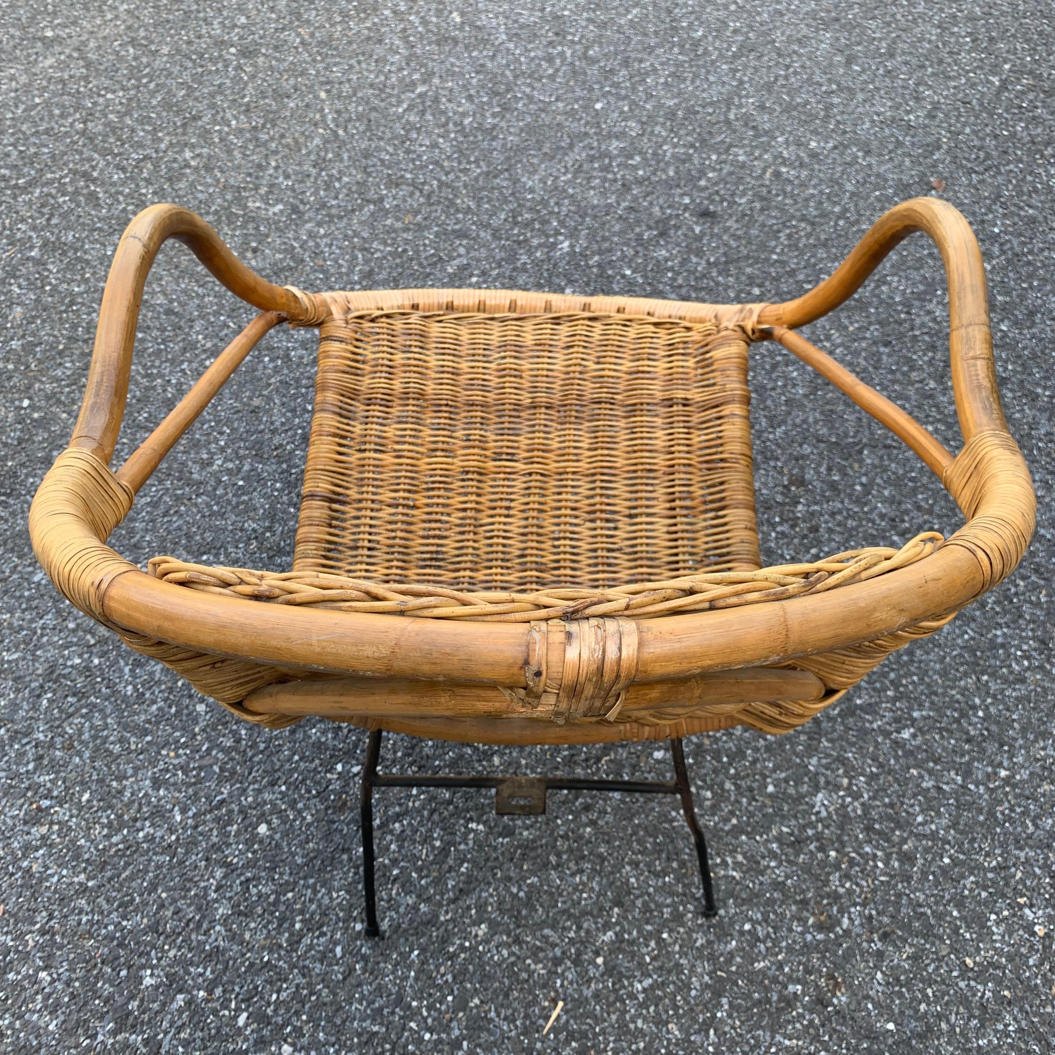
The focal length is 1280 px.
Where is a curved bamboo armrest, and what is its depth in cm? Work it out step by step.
Location: (129, 302)
Edges: (70, 445), (219, 238)
Apparent size = √((219 − 70)² + (445 − 238)²) = 255 px
Real size ≈ 21.6 cm
Depth = focal length × real size / apparent size = 1280 × 21.6 / 255 = 108.4 cm
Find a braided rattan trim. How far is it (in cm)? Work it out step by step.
Location: (546, 601)
Edges: (154, 576), (939, 544)
Apparent size = √((939 − 154)² + (576 − 544)²) = 786 px
Real size ≈ 50.0 cm
Depth = focal length × real size / apparent size = 1280 × 50.0 / 786 = 81.4 cm
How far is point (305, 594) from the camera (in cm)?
81.0
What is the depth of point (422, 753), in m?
1.476
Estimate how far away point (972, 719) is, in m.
1.489
